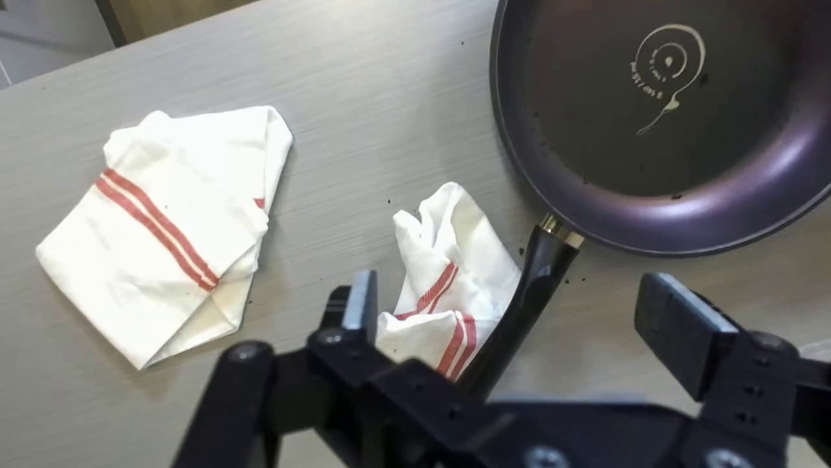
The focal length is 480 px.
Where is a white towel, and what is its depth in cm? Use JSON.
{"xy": [148, 254], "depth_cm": 43.8}
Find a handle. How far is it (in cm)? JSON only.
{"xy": [552, 251], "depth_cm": 39.2}
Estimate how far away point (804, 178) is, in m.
0.390
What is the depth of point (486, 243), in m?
0.440
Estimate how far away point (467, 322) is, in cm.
41.7
